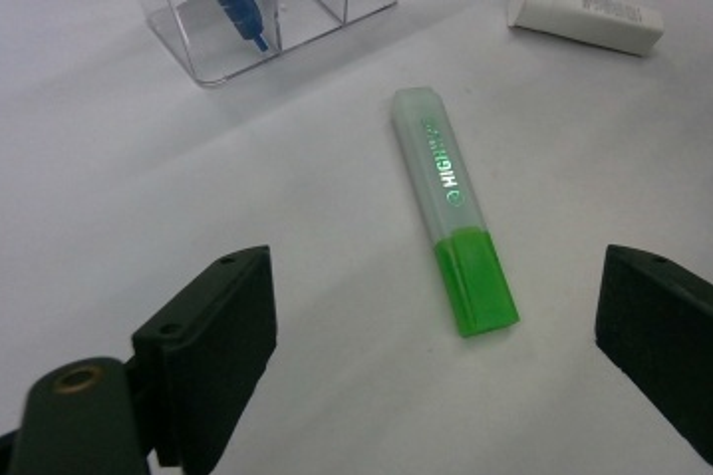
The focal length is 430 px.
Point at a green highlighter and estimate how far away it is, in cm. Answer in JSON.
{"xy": [453, 207], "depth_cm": 18.5}
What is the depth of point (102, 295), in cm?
16.1
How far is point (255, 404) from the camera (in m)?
0.15
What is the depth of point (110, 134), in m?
0.19
